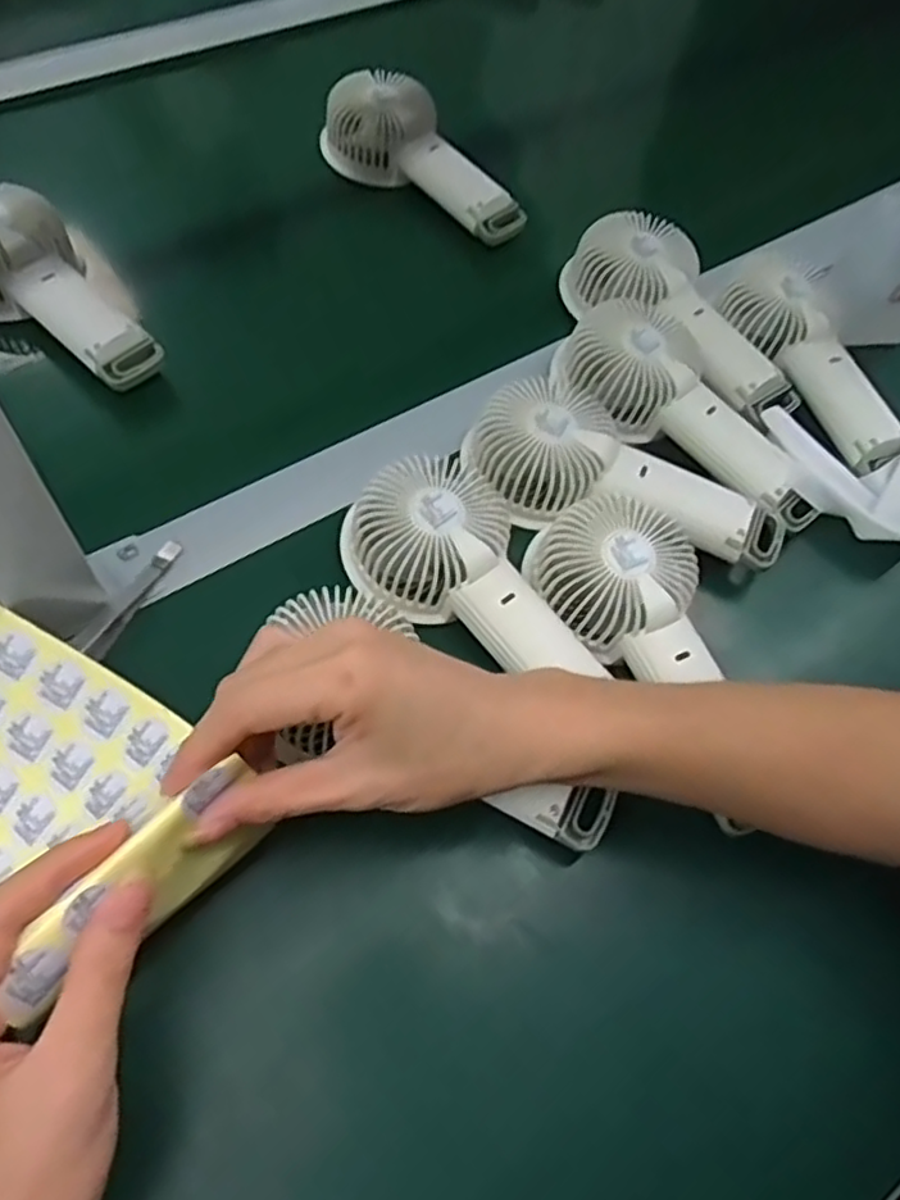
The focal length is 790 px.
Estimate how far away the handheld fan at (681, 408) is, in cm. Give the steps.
Edges: (581, 319), (812, 521)
Actual span ≈ 18.3 cm
Span in pixels = √((812 − 581)² + (521 − 319)²) = 307 px
Distance = focal length × actual span ÷ span in pixels = 790 × 18.3 ÷ 307 = 47.1 cm
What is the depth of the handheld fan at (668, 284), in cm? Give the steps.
Edges: (564, 265), (799, 406)
Actual span ≈ 17.8 cm
Span in pixels = √((799 − 564)² + (406 − 265)²) = 274 px
Distance = focal length × actual span ÷ span in pixels = 790 × 17.8 ÷ 274 = 51.3 cm
